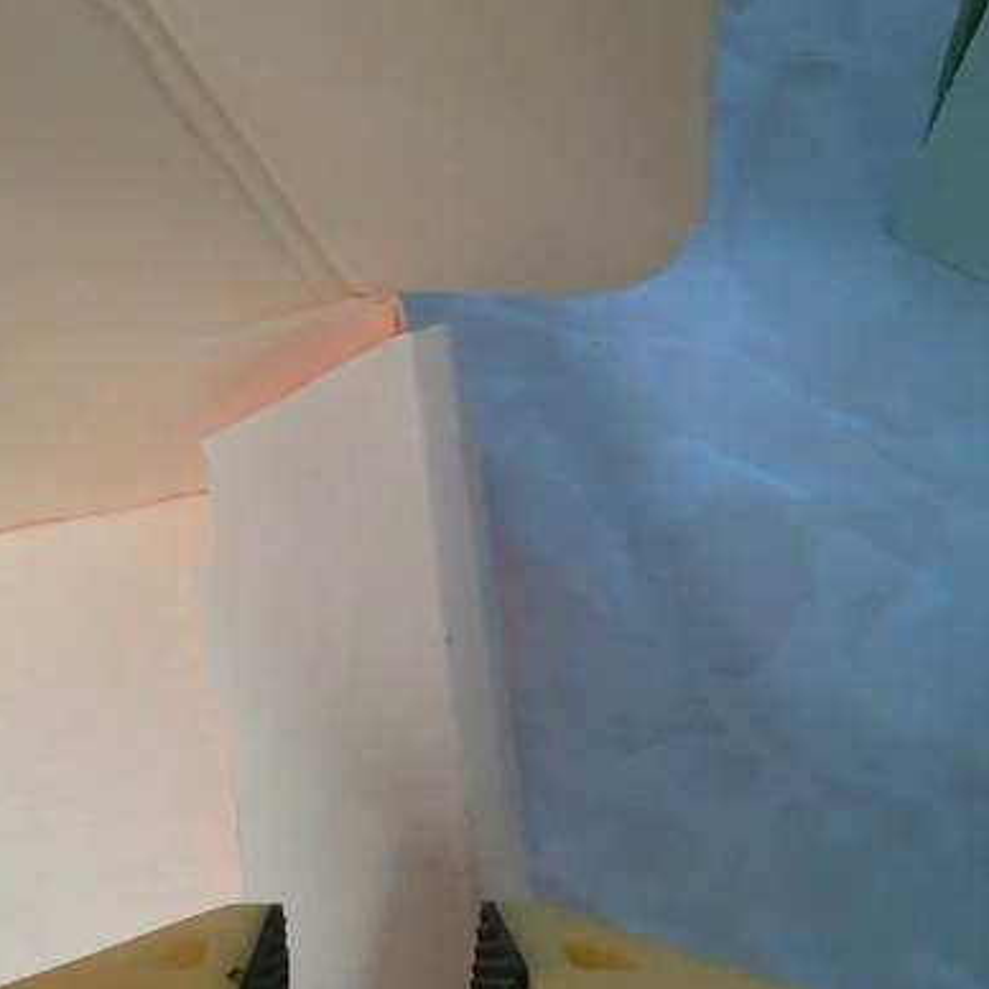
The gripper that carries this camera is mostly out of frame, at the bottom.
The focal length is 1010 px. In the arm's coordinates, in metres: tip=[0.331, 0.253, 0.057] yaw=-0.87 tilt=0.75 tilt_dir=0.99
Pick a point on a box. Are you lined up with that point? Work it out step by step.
Box: at (335, 722)
Spot straight below the gripper: (411, 945)
Error right in the picture ≈ -0.008 m
Error up in the picture ≈ 0.023 m
Picture right, in the arm's axes = (cos(yaw), sin(yaw)) = (cos(-0.87), sin(-0.87)) = (0.645, -0.764)
Picture up, in the arm's axes = (-sin(yaw), cos(yaw)) = (0.764, 0.645)
Move = error right × picture right + error up × picture up = -0.008 × (0.645, -0.764) + 0.023 × (0.764, 0.645) = (0.012, 0.021) m
New position = tip + move = (0.331, 0.253) + (0.012, 0.021) = (0.343, 0.274) m
Distance to move = √(0.012² + 0.021²) = 0.024 m
Lined up (within 0.02 m)? 0.024 ≥ 0.02, so no
